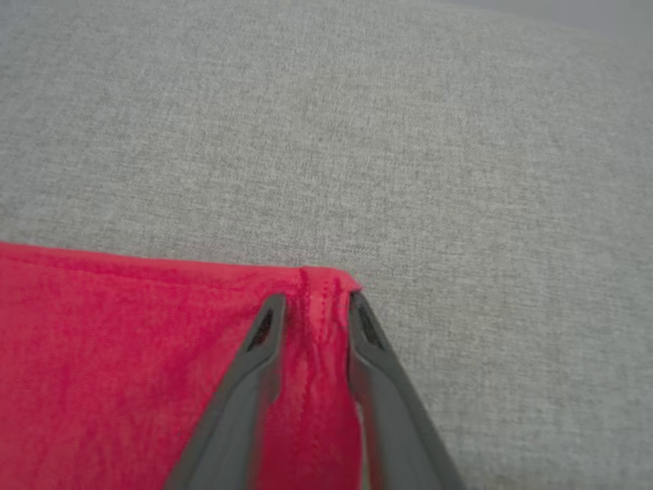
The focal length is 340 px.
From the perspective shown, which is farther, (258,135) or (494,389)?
(258,135)

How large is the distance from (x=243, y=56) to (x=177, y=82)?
0.029 meters

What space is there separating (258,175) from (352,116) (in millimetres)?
45

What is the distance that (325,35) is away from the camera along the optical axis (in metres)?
0.153

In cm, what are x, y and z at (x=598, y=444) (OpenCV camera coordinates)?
(7.4, 5.4, 8.8)

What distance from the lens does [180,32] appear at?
14.7cm

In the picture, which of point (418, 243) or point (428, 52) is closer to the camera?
point (418, 243)

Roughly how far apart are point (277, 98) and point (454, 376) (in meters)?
0.115

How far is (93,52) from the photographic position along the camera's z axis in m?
0.138

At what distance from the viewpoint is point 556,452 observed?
0.283ft

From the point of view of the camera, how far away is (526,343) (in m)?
0.097

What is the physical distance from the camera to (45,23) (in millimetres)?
144

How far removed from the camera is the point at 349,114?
0.133 metres

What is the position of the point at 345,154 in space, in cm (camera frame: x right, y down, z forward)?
(0.6, -3.2, 12.4)

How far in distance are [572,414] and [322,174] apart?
10.3 cm

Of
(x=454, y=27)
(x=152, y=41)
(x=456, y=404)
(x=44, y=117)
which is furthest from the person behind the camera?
(x=454, y=27)

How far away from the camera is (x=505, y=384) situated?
0.092 meters

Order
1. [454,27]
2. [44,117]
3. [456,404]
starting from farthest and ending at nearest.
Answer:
[454,27]
[44,117]
[456,404]

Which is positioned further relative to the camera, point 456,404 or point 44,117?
point 44,117

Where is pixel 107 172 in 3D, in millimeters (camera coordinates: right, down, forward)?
(-75, -25, 113)

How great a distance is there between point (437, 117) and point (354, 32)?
0.187 feet

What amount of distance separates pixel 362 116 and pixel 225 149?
0.175 ft

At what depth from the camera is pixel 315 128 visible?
0.128 metres
